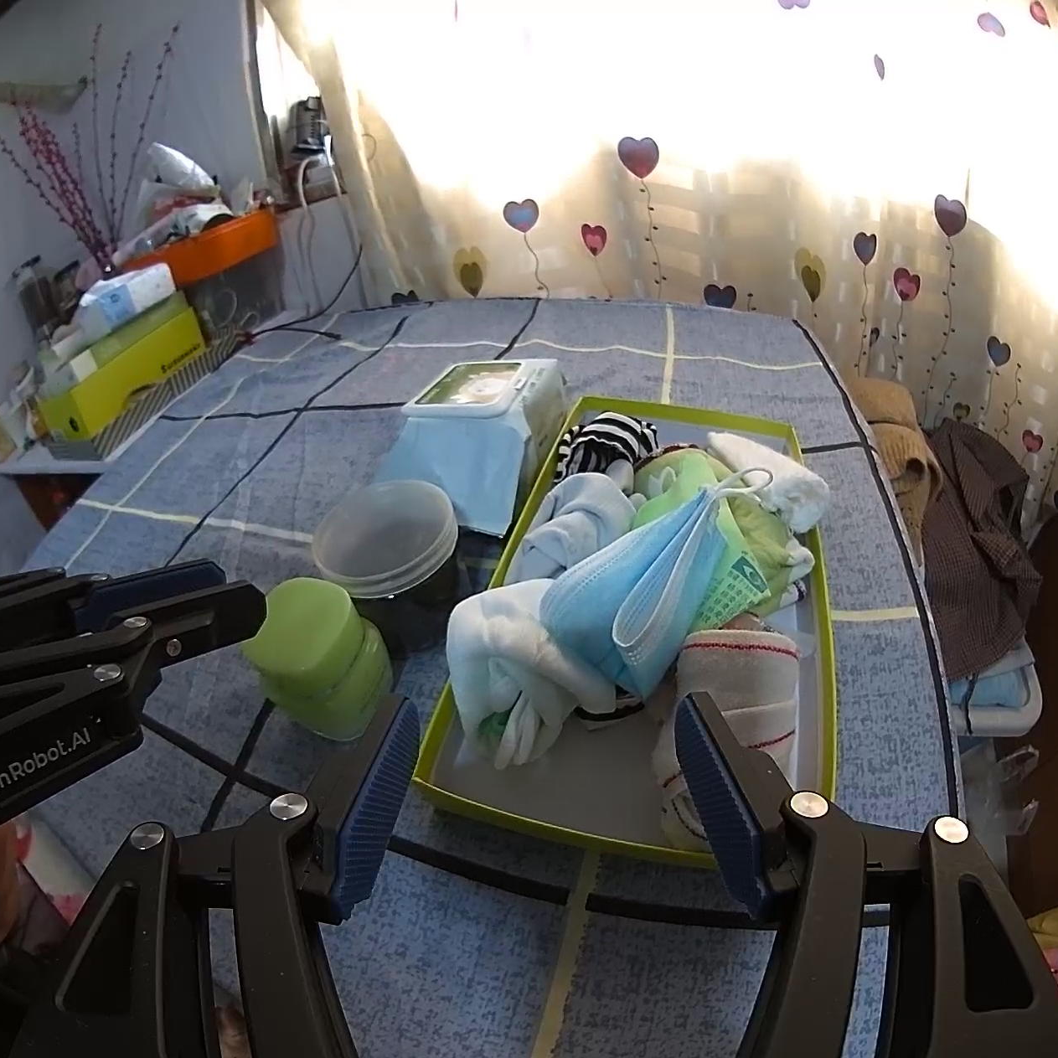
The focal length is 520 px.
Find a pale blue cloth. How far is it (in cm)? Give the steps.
Location: (513, 663)
Edges: (474, 596), (554, 739)
Span in pixels = sqrt((554 - 474)^2 + (739 - 596)^2) = 164 px
Physical span ≈ 6.4 cm
Distance = focal length * physical span / span in pixels = 520 * 6.4 / 164 = 20.3 cm
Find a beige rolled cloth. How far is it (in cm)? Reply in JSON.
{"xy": [739, 671], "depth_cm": 15.9}
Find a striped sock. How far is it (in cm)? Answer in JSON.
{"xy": [605, 441], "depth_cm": 27.0}
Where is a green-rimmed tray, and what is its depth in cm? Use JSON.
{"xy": [828, 671], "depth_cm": 19.0}
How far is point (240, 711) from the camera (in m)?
0.228
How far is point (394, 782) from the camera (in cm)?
9.5
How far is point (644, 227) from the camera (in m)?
0.600
